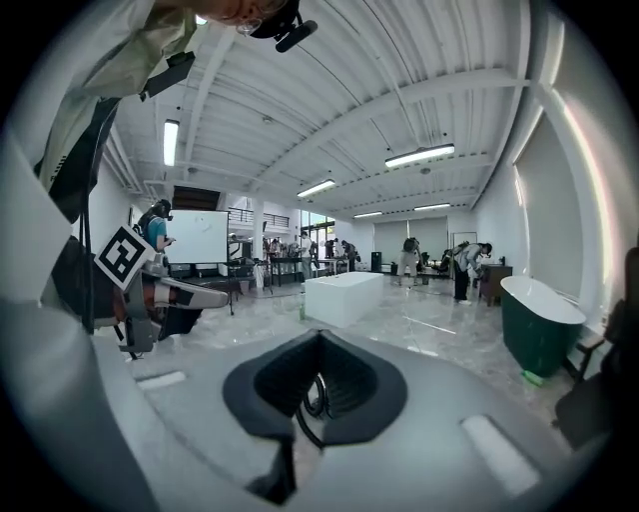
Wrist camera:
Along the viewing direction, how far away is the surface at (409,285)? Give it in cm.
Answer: Around 423.3 centimetres.
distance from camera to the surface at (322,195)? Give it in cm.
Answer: Around 444.1 centimetres.
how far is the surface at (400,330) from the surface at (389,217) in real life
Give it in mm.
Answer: Around 4654 millimetres.
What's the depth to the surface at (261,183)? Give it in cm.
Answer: Around 344.4 centimetres.
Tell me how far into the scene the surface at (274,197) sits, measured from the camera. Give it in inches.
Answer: Around 172.9 inches.
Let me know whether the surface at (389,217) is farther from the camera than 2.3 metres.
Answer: Yep.
